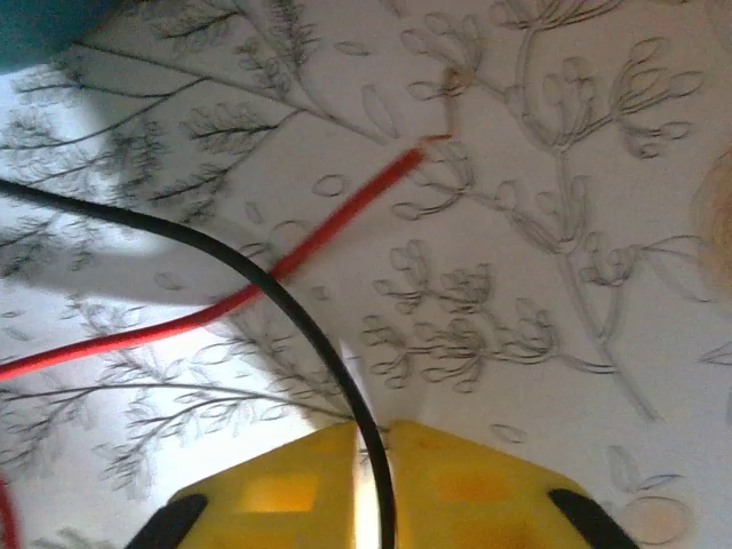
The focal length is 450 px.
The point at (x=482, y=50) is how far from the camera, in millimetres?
83 mm
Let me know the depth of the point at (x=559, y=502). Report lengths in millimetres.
60 mm
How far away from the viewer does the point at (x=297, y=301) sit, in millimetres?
92 mm
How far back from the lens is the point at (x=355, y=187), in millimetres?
88 mm
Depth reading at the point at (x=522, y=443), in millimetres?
91 mm
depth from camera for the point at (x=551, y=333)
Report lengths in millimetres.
88 mm
